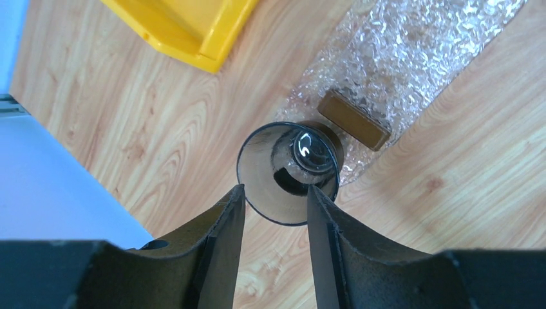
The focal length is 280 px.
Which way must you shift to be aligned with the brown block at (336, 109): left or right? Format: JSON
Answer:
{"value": "right"}
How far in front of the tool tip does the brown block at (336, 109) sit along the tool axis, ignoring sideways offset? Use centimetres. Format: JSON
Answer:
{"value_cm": 8.6}
